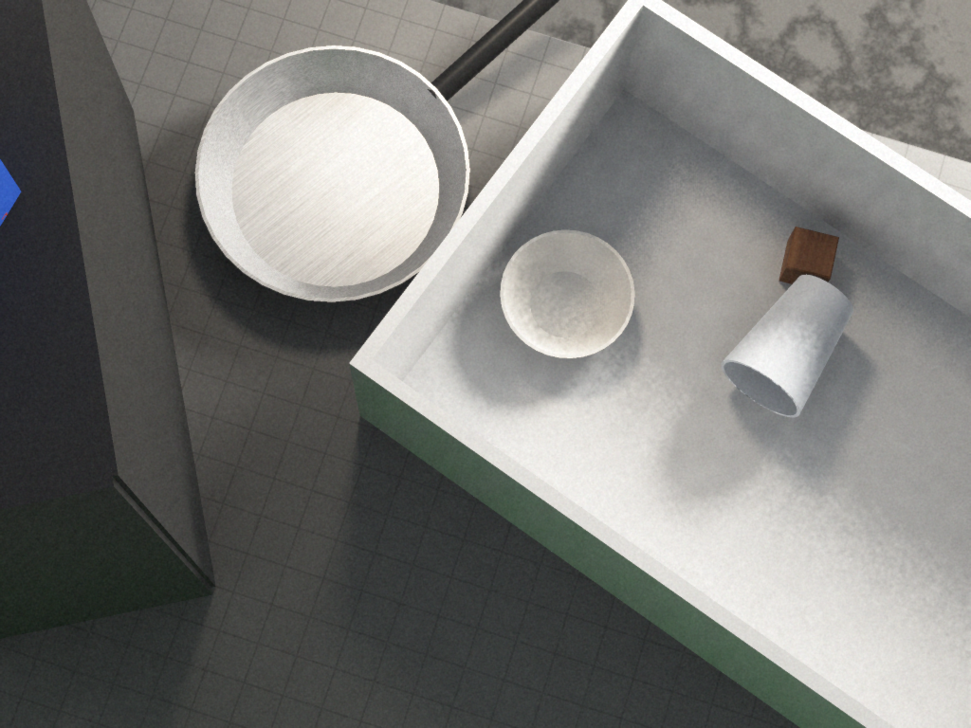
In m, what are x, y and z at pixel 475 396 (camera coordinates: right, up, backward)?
(-0.009, -0.028, -1.537)

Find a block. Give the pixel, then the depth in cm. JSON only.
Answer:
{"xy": [808, 255], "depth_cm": 153.6}

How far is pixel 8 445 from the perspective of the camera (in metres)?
1.06

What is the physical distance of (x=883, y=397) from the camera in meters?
1.54

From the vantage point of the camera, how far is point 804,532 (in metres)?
1.51

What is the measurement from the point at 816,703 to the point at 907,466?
275 millimetres

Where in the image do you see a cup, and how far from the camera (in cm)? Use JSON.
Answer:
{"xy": [790, 346], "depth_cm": 147.7}

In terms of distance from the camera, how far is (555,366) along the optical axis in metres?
1.55

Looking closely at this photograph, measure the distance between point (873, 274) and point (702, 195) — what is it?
0.551ft

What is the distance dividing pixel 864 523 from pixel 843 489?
34mm

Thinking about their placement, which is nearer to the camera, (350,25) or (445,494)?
(445,494)

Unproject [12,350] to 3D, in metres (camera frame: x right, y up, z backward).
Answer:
(-0.287, 0.008, -1.072)

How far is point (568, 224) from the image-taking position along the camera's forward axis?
158.2cm

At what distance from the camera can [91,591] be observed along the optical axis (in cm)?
135.7

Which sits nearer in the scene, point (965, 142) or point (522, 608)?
point (522, 608)

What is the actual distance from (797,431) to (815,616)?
16.0 cm

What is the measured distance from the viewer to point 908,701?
1.48 m

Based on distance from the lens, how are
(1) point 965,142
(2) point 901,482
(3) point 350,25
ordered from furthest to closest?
(1) point 965,142
(3) point 350,25
(2) point 901,482

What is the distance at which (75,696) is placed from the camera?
146.5cm
